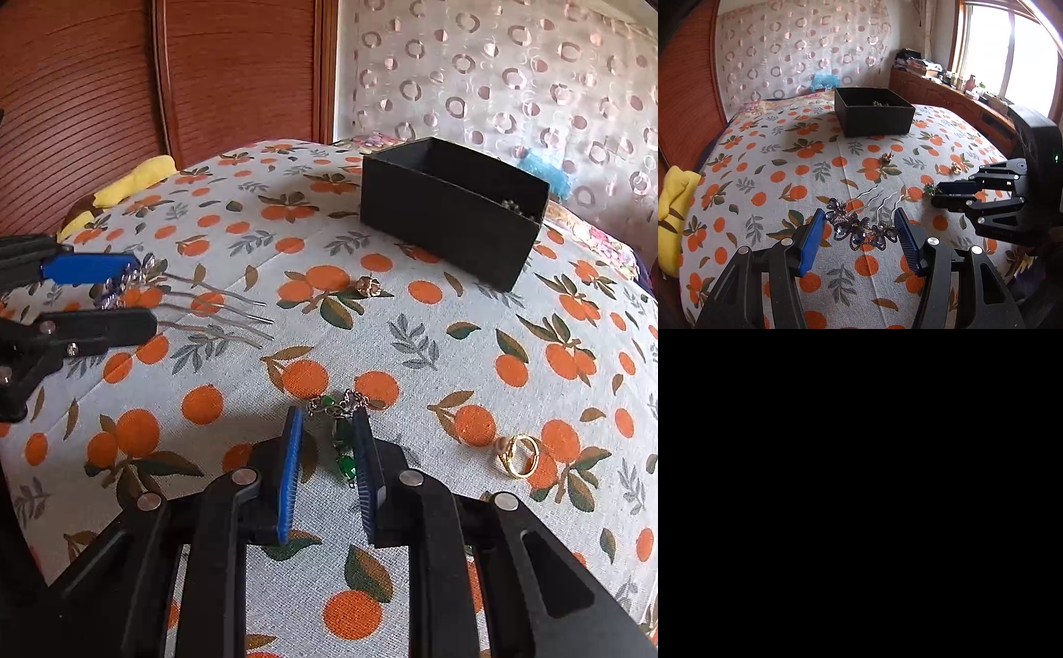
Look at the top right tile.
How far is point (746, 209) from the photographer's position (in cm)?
14.3

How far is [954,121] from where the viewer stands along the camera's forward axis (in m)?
0.390

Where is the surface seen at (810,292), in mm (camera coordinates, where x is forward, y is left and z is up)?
(96, 42, -101)

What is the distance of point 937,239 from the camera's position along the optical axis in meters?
0.074

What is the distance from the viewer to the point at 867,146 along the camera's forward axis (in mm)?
246

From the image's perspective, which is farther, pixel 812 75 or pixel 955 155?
pixel 812 75

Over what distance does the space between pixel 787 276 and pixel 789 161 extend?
18.2 centimetres

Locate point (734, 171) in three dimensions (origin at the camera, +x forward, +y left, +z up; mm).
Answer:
(182, 193, 1)

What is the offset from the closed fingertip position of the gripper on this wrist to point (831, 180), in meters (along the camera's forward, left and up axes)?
(0.059, 0.036, 0.025)

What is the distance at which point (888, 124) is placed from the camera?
10.26 inches

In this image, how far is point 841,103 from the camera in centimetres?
25.3

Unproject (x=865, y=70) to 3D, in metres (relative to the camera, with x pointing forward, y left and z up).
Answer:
(1.814, -0.082, 1.414)

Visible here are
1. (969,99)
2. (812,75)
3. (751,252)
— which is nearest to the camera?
(751,252)

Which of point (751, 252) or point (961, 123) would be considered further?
point (961, 123)

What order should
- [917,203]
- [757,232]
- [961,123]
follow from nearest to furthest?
[757,232] → [917,203] → [961,123]

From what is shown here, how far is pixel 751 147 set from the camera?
0.739 ft

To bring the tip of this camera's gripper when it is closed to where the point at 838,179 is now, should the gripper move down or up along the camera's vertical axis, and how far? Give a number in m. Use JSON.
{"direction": "up", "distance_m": 0.025}

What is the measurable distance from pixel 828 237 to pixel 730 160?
0.218 m

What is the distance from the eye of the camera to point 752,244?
4.60 inches

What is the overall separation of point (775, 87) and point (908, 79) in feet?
5.646

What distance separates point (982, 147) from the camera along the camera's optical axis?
30.6 cm

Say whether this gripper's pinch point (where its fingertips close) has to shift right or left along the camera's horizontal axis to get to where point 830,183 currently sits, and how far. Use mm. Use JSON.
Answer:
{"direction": "left", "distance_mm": 36}

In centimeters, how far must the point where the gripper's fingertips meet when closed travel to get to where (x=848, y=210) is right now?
3.2

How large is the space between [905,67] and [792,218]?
2267mm

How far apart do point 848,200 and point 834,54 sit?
2.122m

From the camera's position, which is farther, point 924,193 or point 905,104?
point 905,104

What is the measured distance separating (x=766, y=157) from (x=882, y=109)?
198 mm
